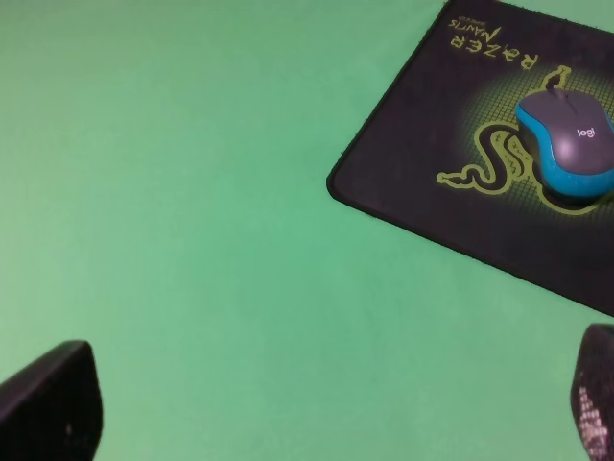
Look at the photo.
Which has the larger distance to the camera, the surface at <511, 85> or the surface at <545, 159>?
Answer:
The surface at <511, 85>
Which has the larger distance to the camera, the surface at <230, 144> or the surface at <300, 392>?
Answer:
The surface at <230, 144>
Which has the larger distance to the camera, the surface at <526, 221> or the surface at <200, 440>?
Answer:
The surface at <526, 221>
Tell me how far it is between the surface at <511, 85> and the surface at <200, 440>. [centimetres]
Answer:
35.0 cm
Let me know the depth of the surface at <51, 301>. [centimetres]
Answer:
40.3 cm
Any idea how far the surface at <51, 301> is from the surface at <545, 159>, in centimetres?
Answer:
35.1 cm
